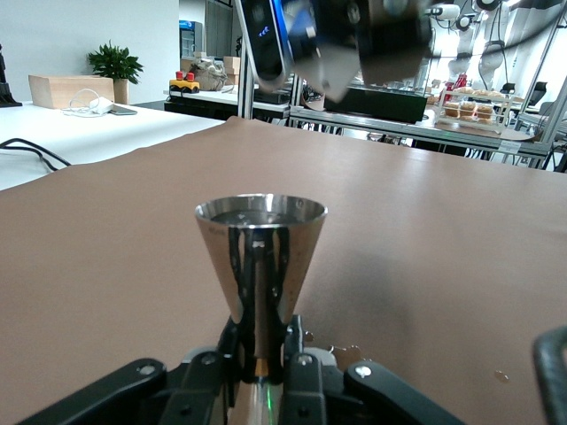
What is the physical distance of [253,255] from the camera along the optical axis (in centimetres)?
10.3

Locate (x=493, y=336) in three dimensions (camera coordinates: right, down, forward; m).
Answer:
(0.190, 0.110, 0.313)

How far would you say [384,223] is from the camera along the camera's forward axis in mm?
518

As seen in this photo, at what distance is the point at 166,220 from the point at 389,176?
1.632ft

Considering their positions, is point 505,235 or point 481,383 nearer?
point 481,383

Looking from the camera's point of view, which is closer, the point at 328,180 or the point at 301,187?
the point at 301,187

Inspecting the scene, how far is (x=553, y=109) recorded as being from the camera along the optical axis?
1.47 meters

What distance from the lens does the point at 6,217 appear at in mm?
410

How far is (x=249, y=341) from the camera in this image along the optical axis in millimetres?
123

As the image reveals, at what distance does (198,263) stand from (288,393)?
0.29 m

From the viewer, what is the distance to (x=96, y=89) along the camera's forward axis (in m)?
1.20

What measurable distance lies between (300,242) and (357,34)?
0.18 meters

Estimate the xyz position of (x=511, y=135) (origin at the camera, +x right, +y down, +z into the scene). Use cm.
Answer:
(107.8, -38.5, 162.8)

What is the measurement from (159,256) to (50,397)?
0.17 m

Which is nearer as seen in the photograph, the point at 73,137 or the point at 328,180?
the point at 328,180

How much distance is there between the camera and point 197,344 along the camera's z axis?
266 mm

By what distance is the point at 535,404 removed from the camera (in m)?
0.25
